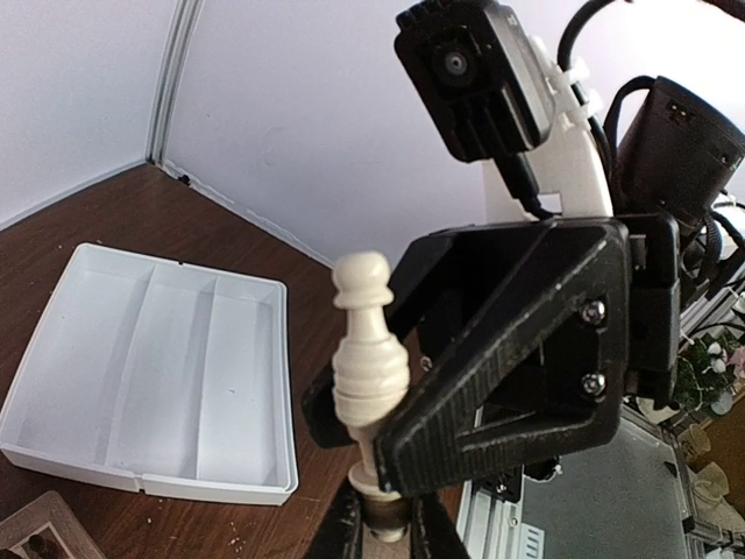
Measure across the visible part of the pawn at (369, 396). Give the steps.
Actual size: about 1.4 cm
Endpoints: (334, 398), (404, 395)
Size in pixels = sqrt((404 - 334)^2 + (398 - 395)^2) = 70 px
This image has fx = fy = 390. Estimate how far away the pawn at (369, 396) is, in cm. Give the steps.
Distance from the camera = focal length * actual size / size in pixels = 390 * 1.4 / 70 = 7.8 cm
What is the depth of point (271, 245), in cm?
60.4
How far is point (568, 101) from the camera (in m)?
0.106
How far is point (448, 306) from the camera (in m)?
0.130
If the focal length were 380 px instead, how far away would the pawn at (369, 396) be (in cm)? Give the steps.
Distance from the camera = focal length * actual size / size in pixels = 380 * 1.4 / 70 = 7.6 cm
